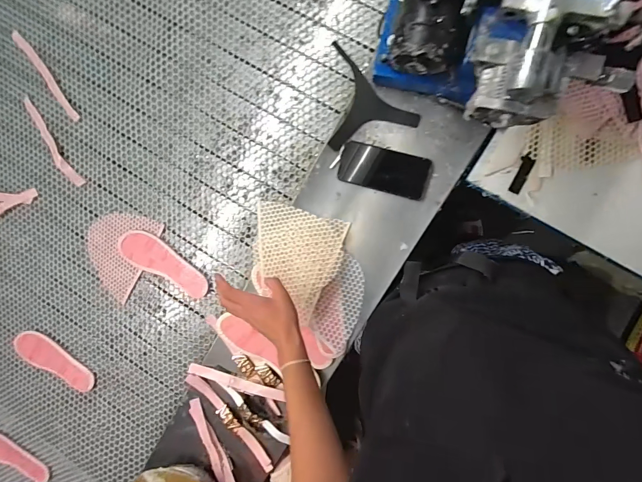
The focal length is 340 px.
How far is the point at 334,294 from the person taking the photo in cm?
66.5

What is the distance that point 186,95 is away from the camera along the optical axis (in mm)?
717

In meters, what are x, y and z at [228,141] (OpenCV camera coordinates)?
(-0.197, -0.210, 0.713)

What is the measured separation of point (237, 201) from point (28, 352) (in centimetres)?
63.6

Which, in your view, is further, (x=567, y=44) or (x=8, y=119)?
(x=8, y=119)

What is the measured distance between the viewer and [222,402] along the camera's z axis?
29.23 inches

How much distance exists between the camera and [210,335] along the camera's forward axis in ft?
2.50

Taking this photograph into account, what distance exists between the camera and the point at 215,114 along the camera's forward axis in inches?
28.00

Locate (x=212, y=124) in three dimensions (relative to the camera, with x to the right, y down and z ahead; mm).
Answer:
(-230, -247, 716)

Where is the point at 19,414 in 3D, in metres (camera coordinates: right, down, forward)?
(-0.775, 0.445, 0.888)

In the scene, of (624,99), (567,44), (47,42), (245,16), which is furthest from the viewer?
(47,42)

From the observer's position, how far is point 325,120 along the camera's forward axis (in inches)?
26.26

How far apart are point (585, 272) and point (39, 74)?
1719mm

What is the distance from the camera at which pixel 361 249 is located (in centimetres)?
65.7

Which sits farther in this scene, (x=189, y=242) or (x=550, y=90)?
(x=189, y=242)

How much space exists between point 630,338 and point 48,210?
1.84 m

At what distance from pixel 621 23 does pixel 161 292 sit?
2.897 ft

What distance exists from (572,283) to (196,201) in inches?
50.92

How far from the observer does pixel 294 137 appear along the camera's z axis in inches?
26.89

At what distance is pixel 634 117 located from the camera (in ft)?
1.74

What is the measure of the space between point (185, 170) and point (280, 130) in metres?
0.23

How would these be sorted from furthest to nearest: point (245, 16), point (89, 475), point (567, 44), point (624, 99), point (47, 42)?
point (89, 475), point (47, 42), point (245, 16), point (624, 99), point (567, 44)

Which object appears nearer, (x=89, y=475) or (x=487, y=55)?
(x=487, y=55)
